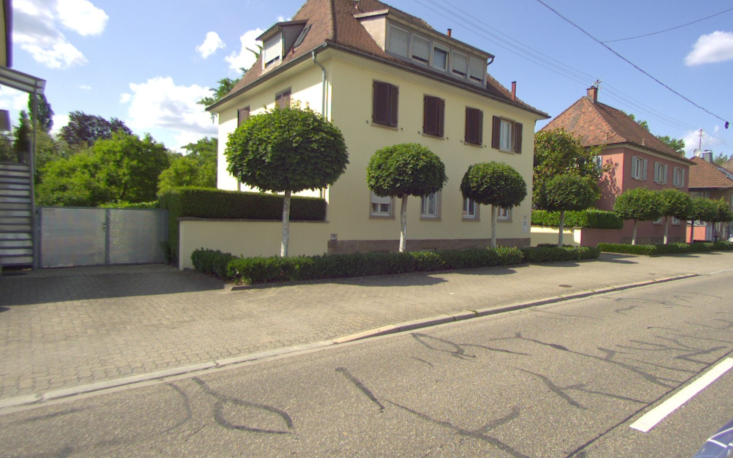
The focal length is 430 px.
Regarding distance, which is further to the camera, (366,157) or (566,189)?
(566,189)

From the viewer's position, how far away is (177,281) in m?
9.47

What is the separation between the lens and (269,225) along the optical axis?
506 inches

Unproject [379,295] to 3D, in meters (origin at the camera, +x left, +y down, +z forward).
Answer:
(-0.26, 1.25, 8.47)

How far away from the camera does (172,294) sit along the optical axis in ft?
26.6

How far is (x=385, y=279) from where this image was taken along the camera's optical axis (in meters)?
10.6

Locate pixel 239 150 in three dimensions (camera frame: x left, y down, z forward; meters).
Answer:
(2.82, -1.68, 9.67)

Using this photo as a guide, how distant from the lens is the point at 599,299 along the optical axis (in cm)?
924

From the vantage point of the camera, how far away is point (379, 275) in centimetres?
1103

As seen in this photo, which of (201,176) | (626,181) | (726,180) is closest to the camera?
(201,176)

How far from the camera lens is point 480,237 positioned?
18.9 meters

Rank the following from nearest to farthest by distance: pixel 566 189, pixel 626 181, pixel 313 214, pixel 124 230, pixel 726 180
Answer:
pixel 124 230
pixel 313 214
pixel 566 189
pixel 626 181
pixel 726 180

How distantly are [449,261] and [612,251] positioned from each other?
614 inches

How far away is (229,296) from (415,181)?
19.8ft

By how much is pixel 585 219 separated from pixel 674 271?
10.1m

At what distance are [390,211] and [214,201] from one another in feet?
21.0

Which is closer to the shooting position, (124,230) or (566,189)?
(124,230)

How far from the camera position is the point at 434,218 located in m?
17.1

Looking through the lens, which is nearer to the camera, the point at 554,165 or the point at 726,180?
the point at 554,165

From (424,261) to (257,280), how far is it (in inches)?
189

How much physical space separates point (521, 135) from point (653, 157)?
639 inches

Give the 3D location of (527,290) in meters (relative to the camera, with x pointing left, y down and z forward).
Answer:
(-3.62, 1.32, 9.67)

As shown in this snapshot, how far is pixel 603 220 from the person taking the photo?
83.7 ft
